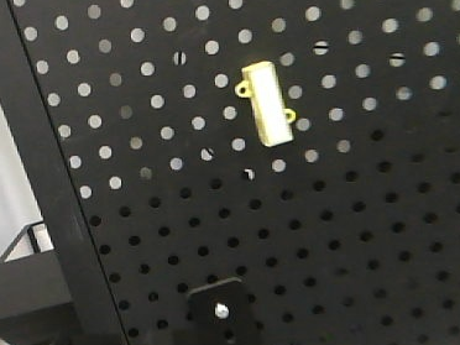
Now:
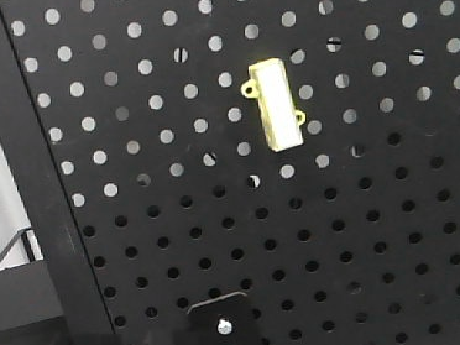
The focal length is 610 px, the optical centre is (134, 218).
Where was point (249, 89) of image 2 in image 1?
[242, 89]
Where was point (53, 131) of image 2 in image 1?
[63, 128]
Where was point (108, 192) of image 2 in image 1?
[113, 184]
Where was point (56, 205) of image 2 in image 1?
[64, 197]
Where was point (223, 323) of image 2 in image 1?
[220, 307]
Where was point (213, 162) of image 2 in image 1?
[210, 157]
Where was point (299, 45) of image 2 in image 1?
[289, 48]
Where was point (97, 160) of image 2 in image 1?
[102, 154]
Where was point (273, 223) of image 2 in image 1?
[266, 213]
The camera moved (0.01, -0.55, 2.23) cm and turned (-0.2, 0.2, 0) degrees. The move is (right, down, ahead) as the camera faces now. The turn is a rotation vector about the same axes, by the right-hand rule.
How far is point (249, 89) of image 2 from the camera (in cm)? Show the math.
Match in image 1: (242, 89)
Lens distortion: small
Corrected for the turn = (242, 89) rotated by (0.2, -0.2, 0) degrees = (240, 87)
Disparity in x = 240 - 249 = -9 px, too small to triangulate
Estimated depth: about 26.6 cm
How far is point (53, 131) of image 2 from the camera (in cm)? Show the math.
Match in image 1: (63, 128)
Lens distortion: small
Corrected for the turn = (63, 128) rotated by (0.2, -0.2, 0) degrees = (61, 126)
Disparity in x = 61 - 53 = 8 px, too small to triangulate
Estimated depth: about 27.6 cm
